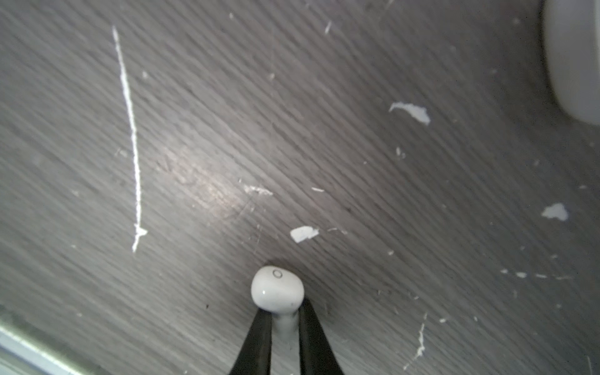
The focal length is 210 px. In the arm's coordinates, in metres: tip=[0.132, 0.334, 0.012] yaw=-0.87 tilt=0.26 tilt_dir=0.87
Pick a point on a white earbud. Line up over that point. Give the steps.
White earbud: at (278, 288)
Going straight down, the gripper lands at: (284, 309)
Error right in the picture ≈ -0.002 m
Error up in the picture ≈ 0.016 m
Picture right, in the arm's axes = (cos(yaw), sin(yaw)) = (cos(-0.87), sin(-0.87)) = (0.645, -0.764)
Picture up, in the arm's axes = (-sin(yaw), cos(yaw)) = (0.764, 0.645)
Move = error right · picture right + error up · picture up = -0.002 · (0.645, -0.764) + 0.016 · (0.764, 0.645) = (0.011, 0.012) m
New position = tip + move = (0.132, 0.334) + (0.011, 0.012) = (0.143, 0.346) m
Distance to move = √(0.011² + 0.012²) = 0.016 m
Lined up already (within 0.02 m)? 0.016 < 0.02, so yes
